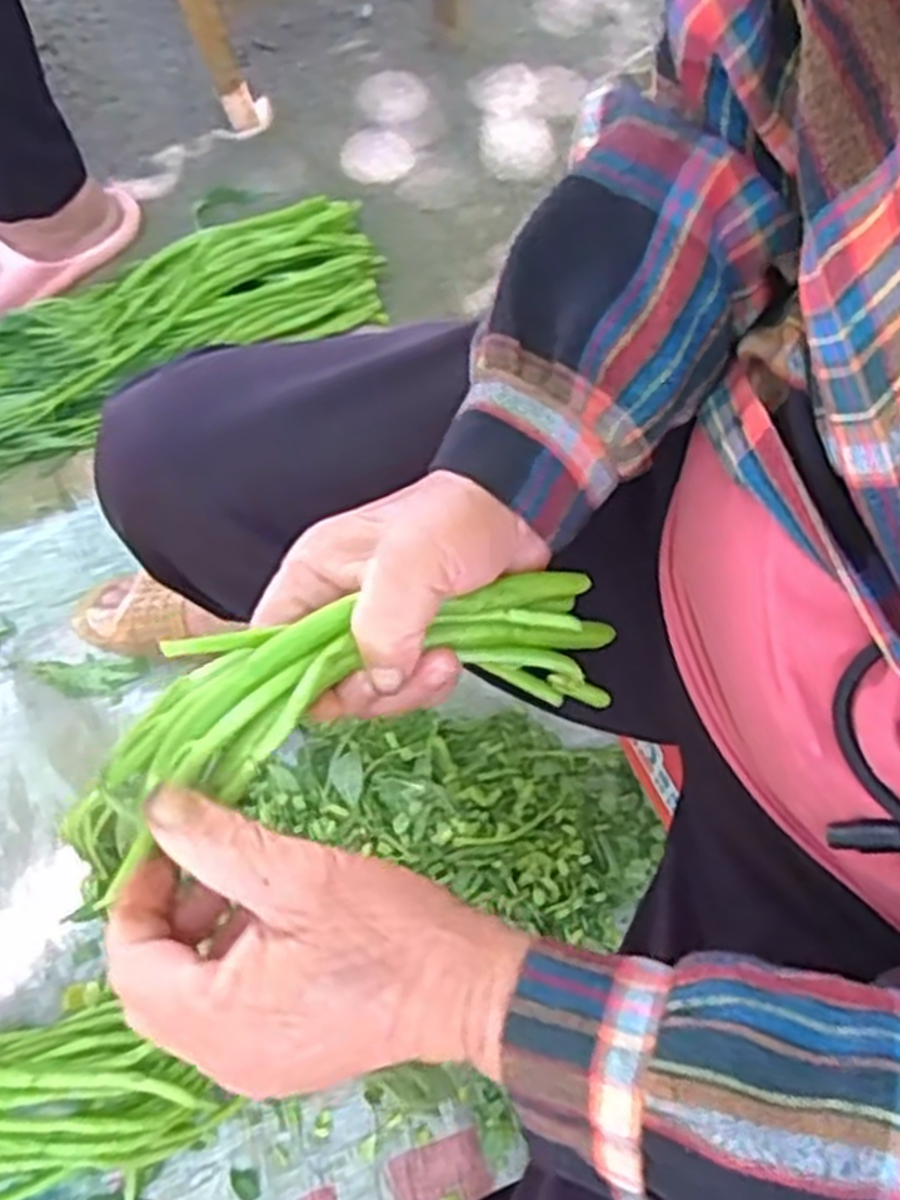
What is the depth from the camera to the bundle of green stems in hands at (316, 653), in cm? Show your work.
Opposite edges: (66, 844), (601, 621)
Actual span across the line of sight ~ 20.6 cm
Apparent span = sqrt((601 - 66)**2 + (844 - 621)**2) = 580 px
Focal length ~ 1000 px
Distance = focal length * actual span / apparent span = 1000 * 20.6 / 580 = 35.5 cm
